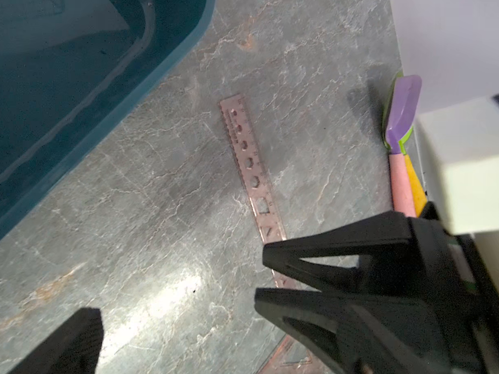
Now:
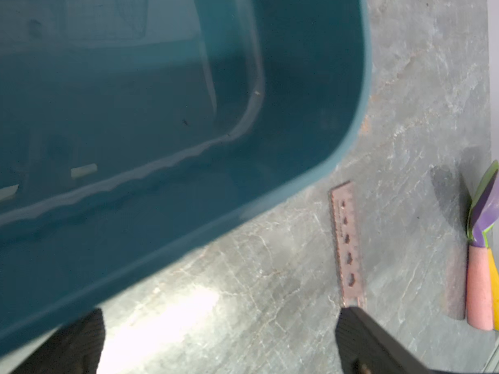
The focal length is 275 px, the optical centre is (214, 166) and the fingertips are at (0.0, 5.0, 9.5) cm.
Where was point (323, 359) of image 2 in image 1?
[236, 252]
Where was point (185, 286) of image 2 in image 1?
[70, 183]
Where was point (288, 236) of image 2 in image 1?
[177, 141]
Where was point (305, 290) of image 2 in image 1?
[206, 191]
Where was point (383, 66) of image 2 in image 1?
out of view
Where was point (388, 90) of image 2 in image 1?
[271, 11]
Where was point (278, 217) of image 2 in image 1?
[164, 124]
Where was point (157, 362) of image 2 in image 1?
[53, 249]
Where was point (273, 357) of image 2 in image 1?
[180, 248]
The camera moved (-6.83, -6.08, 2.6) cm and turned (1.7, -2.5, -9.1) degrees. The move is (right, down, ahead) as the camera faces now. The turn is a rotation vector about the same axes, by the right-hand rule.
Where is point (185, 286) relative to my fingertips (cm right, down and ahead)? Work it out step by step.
Same point in image 1: (70, 183)
Lens distortion: small
Corrected for the turn = (70, 183) rotated by (-1.7, 2.5, 9.1) degrees = (83, 169)
Shift in y = 169 - 286 = -117 px
Pixels from centre = 169 - 166 = 3 px
Depth = (focal length × move down - pixels from centre × move ahead) / shift = (275 × (-6.08) - 3 × 2.6) / (-117) = (-1672 - 7.8) / (-117) = -1679.8 / (-117) = 14.4 cm
Right of the camera ≈ -1.5 cm
Down from the camera ≈ 5.9 cm
From the fingertips = (right, down, depth) - fingertips = (-1.5, 5.9, 14.4) - (0.0, 5.0, 9.5) = (-1.5, 0.9, 4.9) cm
Would closing now pinch that exact spot? no
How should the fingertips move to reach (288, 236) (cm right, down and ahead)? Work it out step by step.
Same point in image 1: (177, 141)
Lens distortion: small
Corrected for the turn = (177, 141) rotated by (-1.7, 2.5, 9.1) degrees = (193, 145)
Shift in x = 193 - 288 = -95 px
Pixels from centre = 193 - 214 = -21 px
Depth = (focal length × move right - pixels from centre × move ahead) / shift = (275 × (-6.83) - (-21) × 2.6) / (-95) = (-1878.25 - (-54.6)) / (-95) = -1823.65 / (-95) = 19.2 cm
Right of the camera ≈ 5.2 cm
Down from the camera ≈ 4.6 cm
From the fingertips = (right, down, depth) - fingertips = (5.2, 4.6, 19.2) - (0.0, 5.0, 9.5) = (5.2, -0.4, 9.7) cm
Would closing now pinch that exact spot? no
